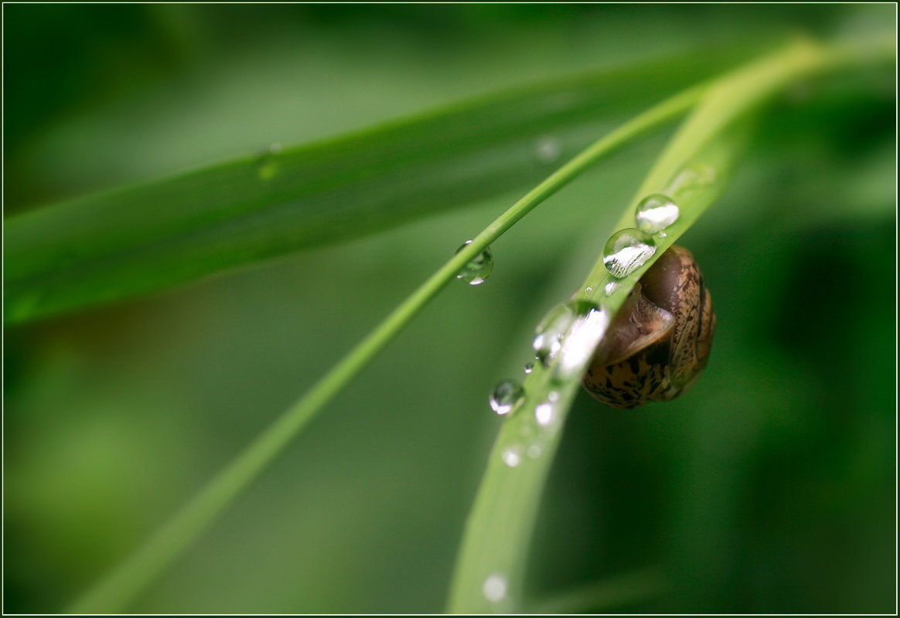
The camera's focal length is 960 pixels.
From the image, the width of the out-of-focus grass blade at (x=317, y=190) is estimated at 10 mm.
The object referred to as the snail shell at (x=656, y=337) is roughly 15 mm long.
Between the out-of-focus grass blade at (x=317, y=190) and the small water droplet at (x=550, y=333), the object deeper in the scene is the out-of-focus grass blade.
